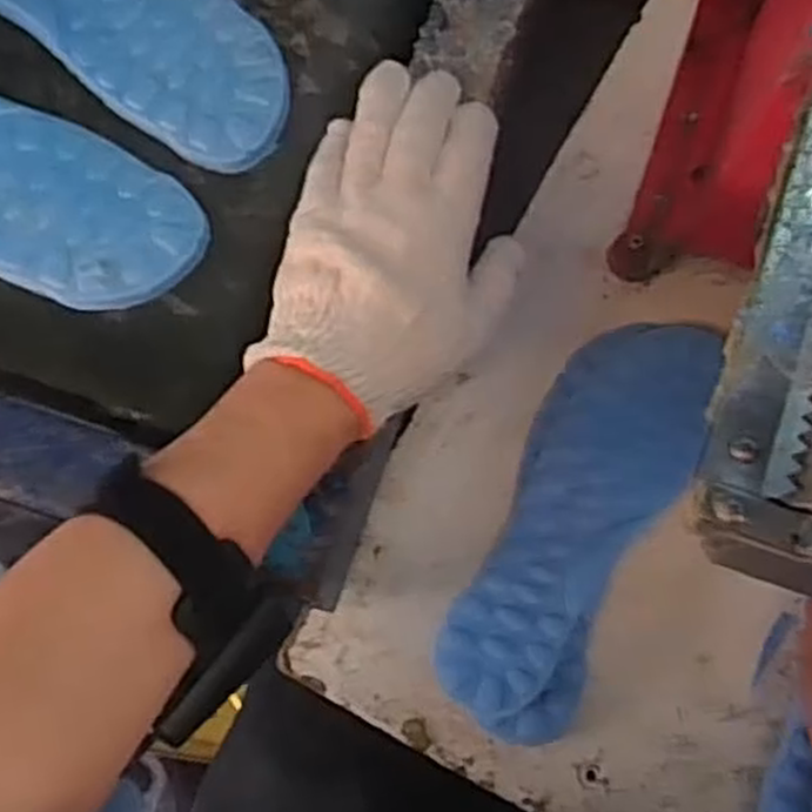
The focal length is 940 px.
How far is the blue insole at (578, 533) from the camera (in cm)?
50.4
